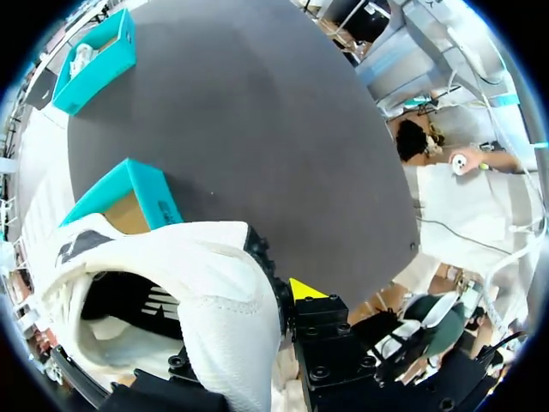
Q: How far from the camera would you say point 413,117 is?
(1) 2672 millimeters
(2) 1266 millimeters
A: (2)
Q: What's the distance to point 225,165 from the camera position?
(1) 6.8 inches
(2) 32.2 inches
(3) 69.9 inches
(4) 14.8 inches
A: (4)
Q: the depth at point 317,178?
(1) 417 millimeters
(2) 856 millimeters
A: (1)
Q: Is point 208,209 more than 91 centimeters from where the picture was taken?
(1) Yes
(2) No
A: (2)
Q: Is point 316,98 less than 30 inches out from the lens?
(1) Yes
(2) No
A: (1)
